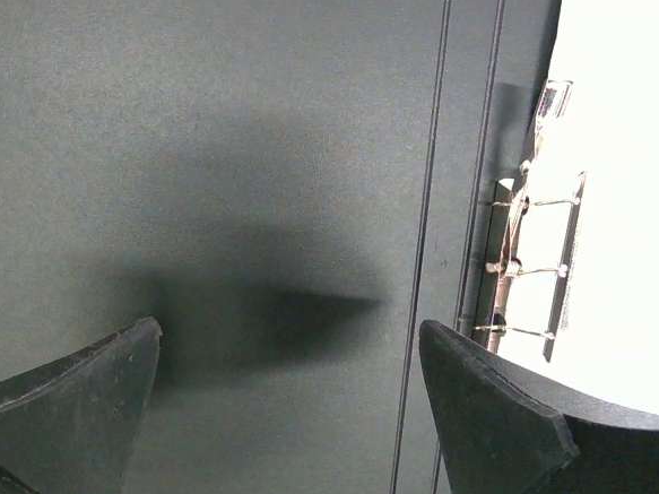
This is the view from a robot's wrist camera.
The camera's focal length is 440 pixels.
<question>In this wrist-cam shot, is the silver clip near (530, 270) right of the fingers? Answer yes or no.</question>
<answer>Yes.</answer>
<question>Report the distance the silver clip near (530, 270) lies ahead of the fingertips along the gripper's heading.</question>
<answer>2.5 centimetres.</answer>
